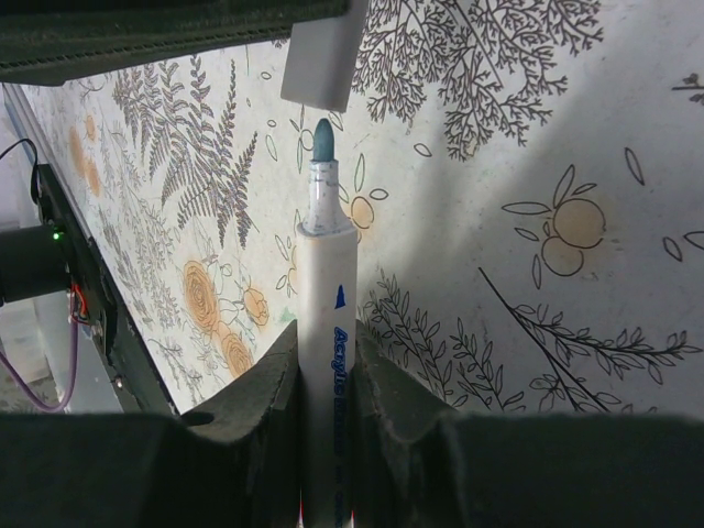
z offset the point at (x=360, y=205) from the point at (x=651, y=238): 0.053 meters
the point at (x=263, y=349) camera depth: 0.202 meters
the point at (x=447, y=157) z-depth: 0.113 meters
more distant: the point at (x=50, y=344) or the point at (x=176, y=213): the point at (x=50, y=344)
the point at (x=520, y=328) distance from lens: 0.109 meters
